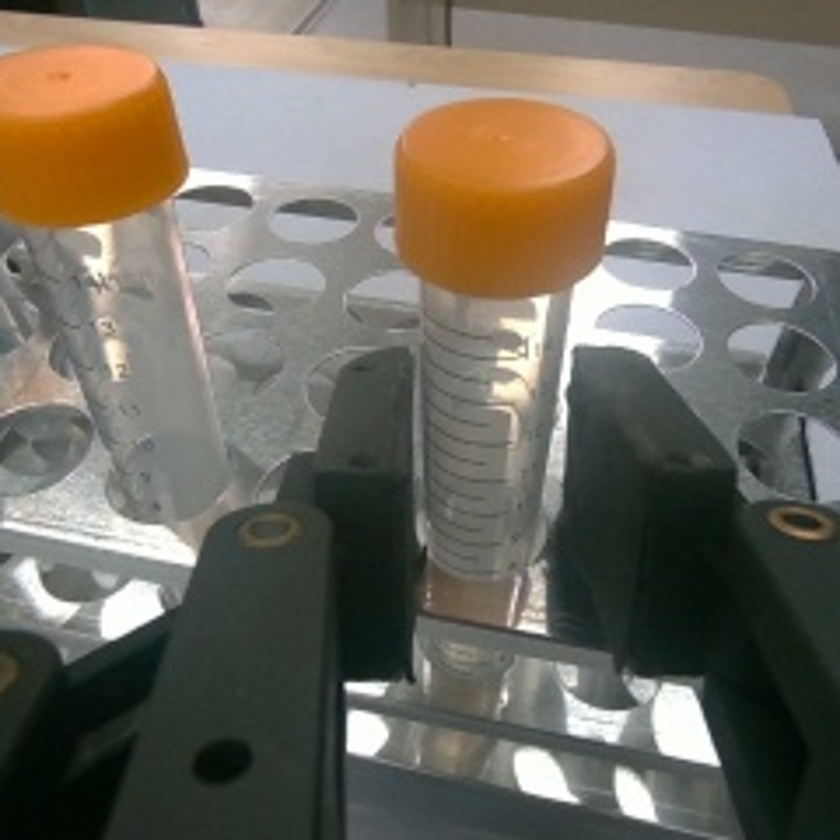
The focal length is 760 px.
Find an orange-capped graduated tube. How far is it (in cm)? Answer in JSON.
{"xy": [64, 110], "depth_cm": 7.0}
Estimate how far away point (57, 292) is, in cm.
8.6
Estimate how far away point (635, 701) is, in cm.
10.7
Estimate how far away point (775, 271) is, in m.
0.159
